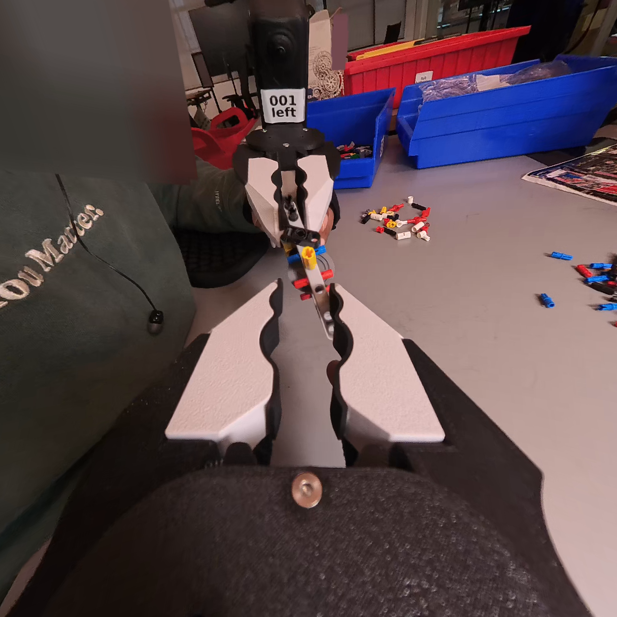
Where along the depth axis is the spot at pixel (114, 380), counting from the camera in centimetres?
19.7 cm.
If I drew a straight line from the spot at pixel (114, 380) to the spot at pixel (372, 384), how long would it be in centimetres?
20.8 cm.
Which sits closer to the camera, the spot at pixel (372, 384) or the spot at pixel (543, 286), in this frame?
The spot at pixel (372, 384).
Say the depth of the spot at pixel (543, 452). Report lengths in centimetres.
15.1 cm.
